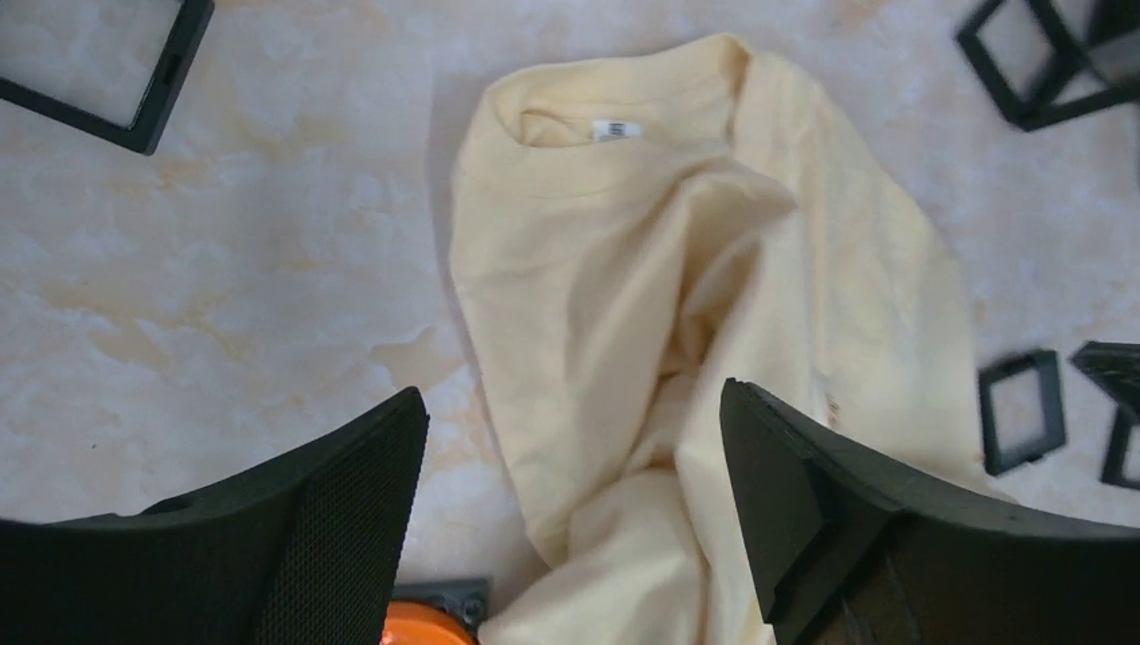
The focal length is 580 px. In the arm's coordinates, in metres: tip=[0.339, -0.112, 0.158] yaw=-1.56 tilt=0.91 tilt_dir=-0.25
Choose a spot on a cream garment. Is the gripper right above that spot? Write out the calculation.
Cream garment: pixel (702, 251)
Going straight down, the gripper lands at: (490, 361)
Offset right in the image ≈ 0.089 m
Offset up in the image ≈ 0.050 m
Image right, in the arm's axes = (cos(yaw), sin(yaw)) = (cos(-1.56), sin(-1.56)) = (0.011, -1.000)
Image up, in the arm's axes = (-sin(yaw), cos(yaw)) = (1.000, 0.011)
Move = offset right * image right + offset up * image up = 0.089 * (0.011, -1.000) + 0.050 * (1.000, 0.011) = (0.051, -0.088) m
Goal = tip + move = (0.339, -0.112) + (0.051, -0.088) = (0.390, -0.200) m
Length of the move = sqrt(0.051^2 + (-0.088)^2) = 0.102 m
Lined up (within 0.02 m)? 0.102 >= 0.02, so no
